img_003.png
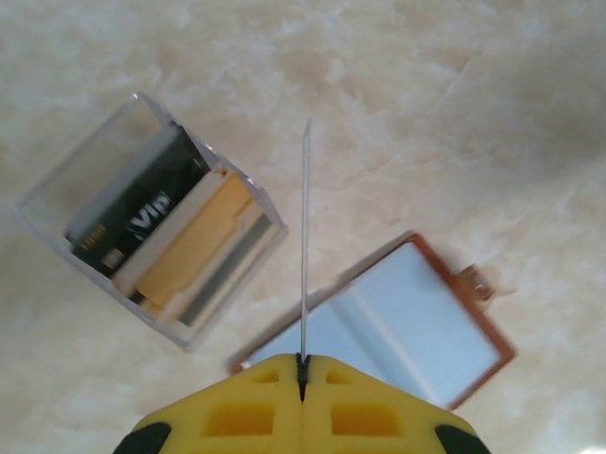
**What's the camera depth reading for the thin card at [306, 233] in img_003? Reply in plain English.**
The camera sees the thin card at [306, 233] in img_003 at a depth of 0.30 metres.

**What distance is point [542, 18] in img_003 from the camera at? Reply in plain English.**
The estimated depth of point [542, 18] in img_003 from the camera is 0.38 metres.

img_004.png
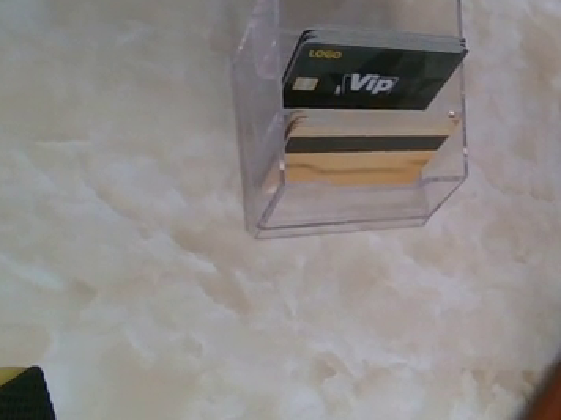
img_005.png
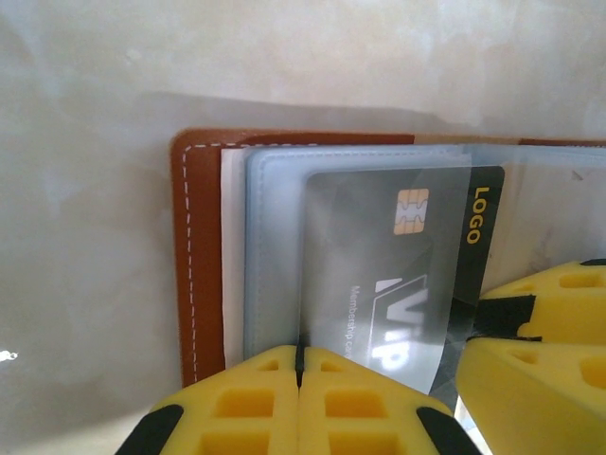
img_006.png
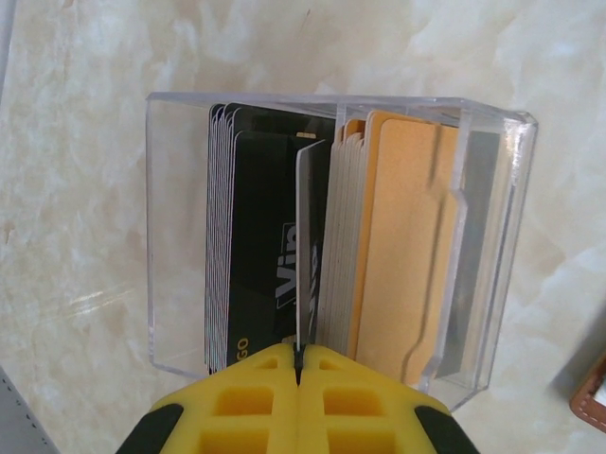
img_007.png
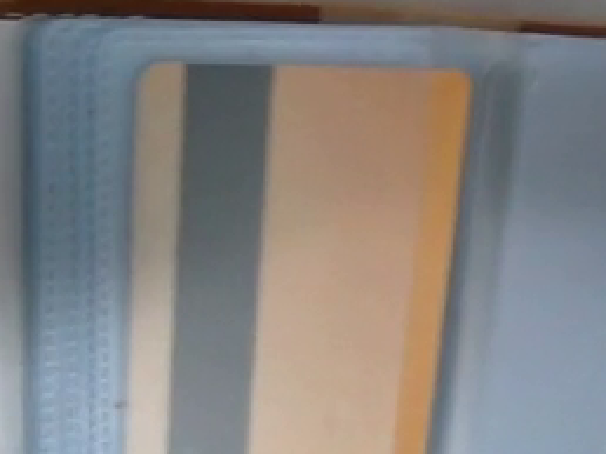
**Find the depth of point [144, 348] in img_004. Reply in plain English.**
Measured from the camera, point [144, 348] in img_004 is 0.29 metres away.

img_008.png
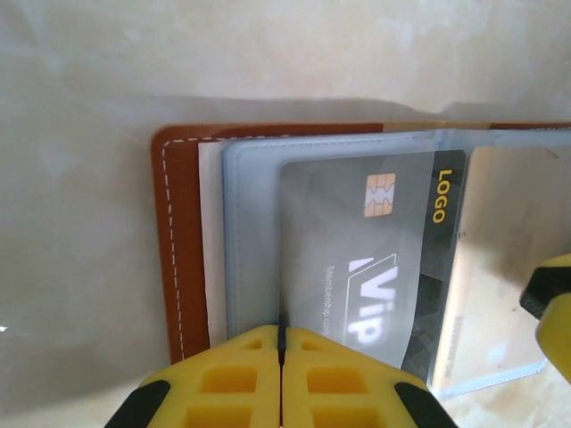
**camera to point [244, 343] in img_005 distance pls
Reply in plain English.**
The range from the camera to point [244, 343] in img_005 is 0.09 metres.

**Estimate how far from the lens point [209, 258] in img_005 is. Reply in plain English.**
The z-distance from the camera to point [209, 258] in img_005 is 0.08 metres.

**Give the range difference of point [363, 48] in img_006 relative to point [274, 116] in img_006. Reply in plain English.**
Point [363, 48] in img_006 sits deeper in the scene than point [274, 116] in img_006, by 0.04 metres.

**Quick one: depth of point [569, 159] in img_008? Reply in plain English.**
From where the picture was taken, point [569, 159] in img_008 is about 0.12 metres away.

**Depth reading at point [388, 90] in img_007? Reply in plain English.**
The depth at point [388, 90] in img_007 is 0.13 metres.

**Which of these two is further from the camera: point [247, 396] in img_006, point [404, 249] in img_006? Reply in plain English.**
Of point [247, 396] in img_006 and point [404, 249] in img_006, the more remote from the camera is point [404, 249] in img_006.

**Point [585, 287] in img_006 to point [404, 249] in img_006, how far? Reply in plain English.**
Between point [585, 287] in img_006 and point [404, 249] in img_006, the distance is 0.07 metres.

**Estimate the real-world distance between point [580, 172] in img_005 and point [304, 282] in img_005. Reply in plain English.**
Between point [580, 172] in img_005 and point [304, 282] in img_005, the distance is 0.09 metres.

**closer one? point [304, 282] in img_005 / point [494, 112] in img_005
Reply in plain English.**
Between point [304, 282] in img_005 and point [494, 112] in img_005, the one more in the foreground is point [304, 282] in img_005.

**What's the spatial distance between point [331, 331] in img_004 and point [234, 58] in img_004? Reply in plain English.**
The distance of point [331, 331] in img_004 from point [234, 58] in img_004 is about 0.15 metres.

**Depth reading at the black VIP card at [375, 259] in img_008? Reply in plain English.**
The depth at the black VIP card at [375, 259] in img_008 is 0.10 metres.

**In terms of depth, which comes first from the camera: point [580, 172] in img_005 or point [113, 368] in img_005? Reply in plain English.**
Comparing point [580, 172] in img_005 and point [113, 368] in img_005, the smaller distance from the camera belongs to point [113, 368] in img_005.

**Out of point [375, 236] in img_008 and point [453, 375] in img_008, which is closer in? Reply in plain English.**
Between point [375, 236] in img_008 and point [453, 375] in img_008, the one more in the foreground is point [375, 236] in img_008.

